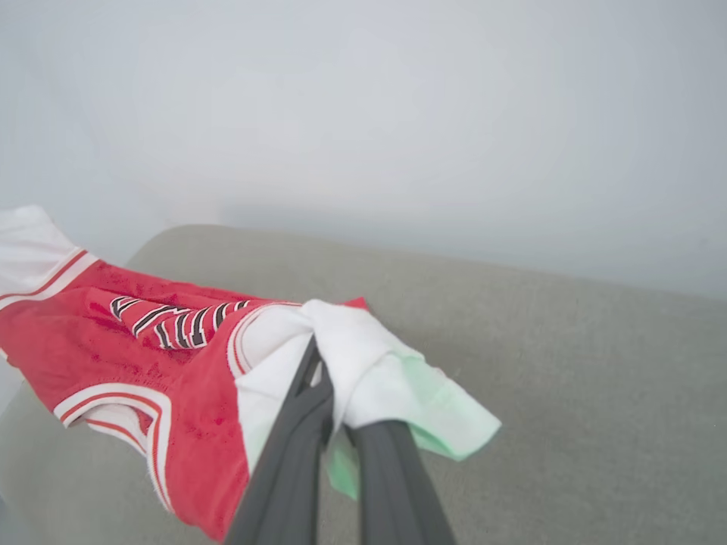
The depth of point x=133, y=217 is 103cm.
The camera's distance to point x=519, y=344 comes out to 40cm.
The depth at point x=699, y=168 is 43cm.
Between point x=553, y=73 and point x=99, y=197, the lens is nearest to point x=553, y=73.
Taking depth into account, point x=553, y=73 and point x=99, y=197 are 107cm apart.
